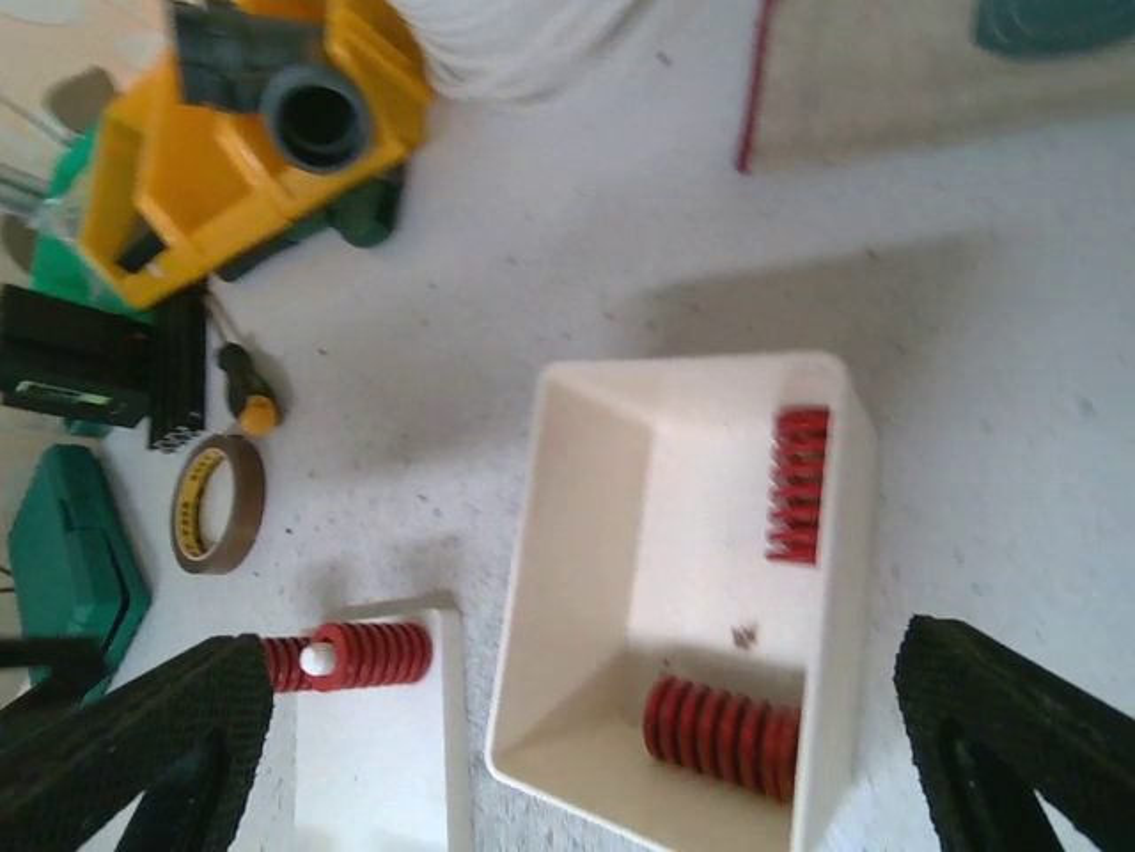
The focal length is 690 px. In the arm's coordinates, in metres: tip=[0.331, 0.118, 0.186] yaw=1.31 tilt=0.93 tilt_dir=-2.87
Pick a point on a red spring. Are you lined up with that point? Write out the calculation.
Red spring: at (703, 728)
Spot straight below the gripper: (816, 647)
Offset right in the image: about -0.051 m
Offset up in the image: about -0.027 m
Image right, in the arm's axes = (cos(yaw), sin(yaw)) = (cos(1.31), sin(1.31)) = (0.258, 0.966)
Image up, in the arm's axes = (-sin(yaw), cos(yaw)) = (-0.966, 0.258)
Move = offset right * image right + offset up * image up = -0.051 * (0.258, 0.966) + (-0.027) * (-0.966, 0.258) = (0.013, -0.056) m
New position = tip + move = (0.331, 0.118) + (0.013, -0.056) = (0.344, 0.062) m
Distance to move = sqrt(0.013^2 + (-0.056)^2) = 0.057 m
Lined up (within 0.02 m)? 0.057 >= 0.02, so no
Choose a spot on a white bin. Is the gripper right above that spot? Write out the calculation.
White bin: at (641, 572)
Spot straight below the gripper: (816, 647)
Offset right in the image: about -0.089 m
Offset up in the image: about 0.029 m
Image right, in the arm's axes = (cos(yaw), sin(yaw)) = (cos(1.31), sin(1.31)) = (0.258, 0.966)
Image up, in the arm's axes = (-sin(yaw), cos(yaw)) = (-0.966, 0.258)
Move = offset right * image right + offset up * image up = -0.089 * (0.258, 0.966) + 0.029 * (-0.966, 0.258) = (-0.051, -0.078) m
New position = tip + move = (0.331, 0.118) + (-0.051, -0.078) = (0.280, 0.040) m
Distance to move = sqrt((-0.051)^2 + (-0.078)^2) = 0.093 m
Lined up (within 0.02 m)? 0.093 >= 0.02, so no
